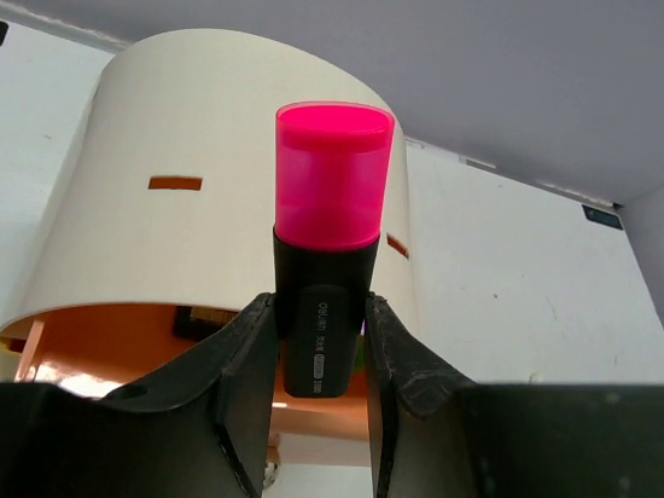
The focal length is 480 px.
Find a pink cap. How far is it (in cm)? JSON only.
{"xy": [332, 151], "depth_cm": 10.3}
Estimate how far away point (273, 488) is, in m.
0.398
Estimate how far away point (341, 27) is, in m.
0.548
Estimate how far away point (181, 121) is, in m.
0.221
